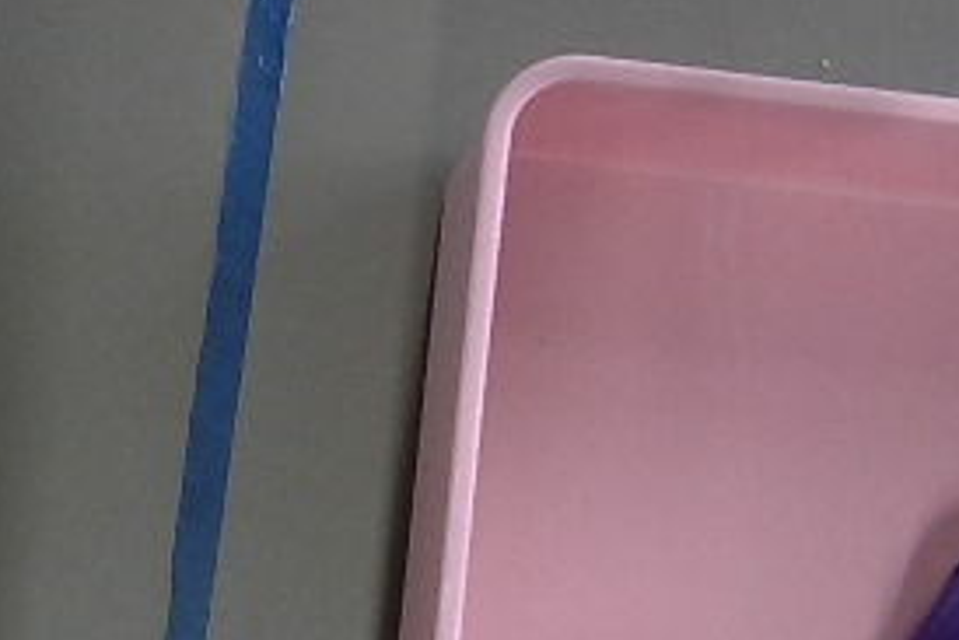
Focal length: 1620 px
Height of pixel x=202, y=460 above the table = 0.0 centimeters.
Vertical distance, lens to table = 35.9 centimeters.
